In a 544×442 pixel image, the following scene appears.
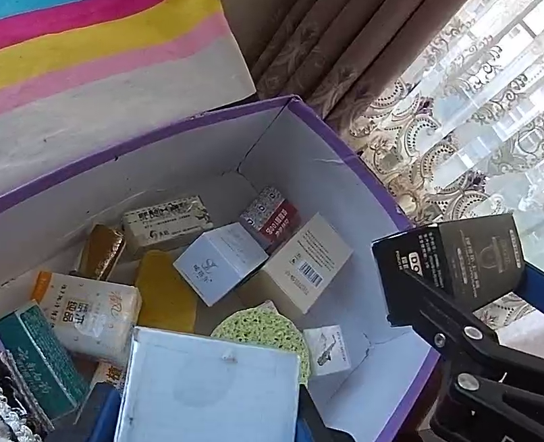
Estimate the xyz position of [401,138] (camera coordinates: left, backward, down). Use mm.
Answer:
(-352, -1077, -227)

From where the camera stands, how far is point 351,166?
0.369 m

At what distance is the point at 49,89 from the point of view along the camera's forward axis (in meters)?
0.244

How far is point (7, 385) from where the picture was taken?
0.142 metres

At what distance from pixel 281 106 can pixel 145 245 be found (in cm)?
16.9

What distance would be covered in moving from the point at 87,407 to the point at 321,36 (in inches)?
38.25

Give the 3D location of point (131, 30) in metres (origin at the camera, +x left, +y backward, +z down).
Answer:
(0.112, -0.321, -0.170)

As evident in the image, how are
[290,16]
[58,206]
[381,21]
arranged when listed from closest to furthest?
1. [58,206]
2. [381,21]
3. [290,16]

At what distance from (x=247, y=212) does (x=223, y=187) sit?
51 millimetres

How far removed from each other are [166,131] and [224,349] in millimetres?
198

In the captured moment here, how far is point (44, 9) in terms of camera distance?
0.944 ft

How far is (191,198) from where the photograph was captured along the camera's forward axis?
359mm

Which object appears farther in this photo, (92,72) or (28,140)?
(92,72)

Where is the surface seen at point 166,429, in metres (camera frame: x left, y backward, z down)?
(0.024, -0.087, 0.049)

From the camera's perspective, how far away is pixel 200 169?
0.368 meters

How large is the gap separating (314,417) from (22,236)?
8.43 inches

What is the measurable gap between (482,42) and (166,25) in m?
0.821

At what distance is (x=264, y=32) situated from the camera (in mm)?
1037

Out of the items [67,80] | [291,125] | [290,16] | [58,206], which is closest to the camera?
[58,206]

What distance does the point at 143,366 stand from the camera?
0.093 metres

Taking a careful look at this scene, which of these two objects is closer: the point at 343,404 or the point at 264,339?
the point at 264,339

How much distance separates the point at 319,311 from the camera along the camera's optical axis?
0.399 m

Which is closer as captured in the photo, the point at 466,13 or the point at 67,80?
the point at 67,80
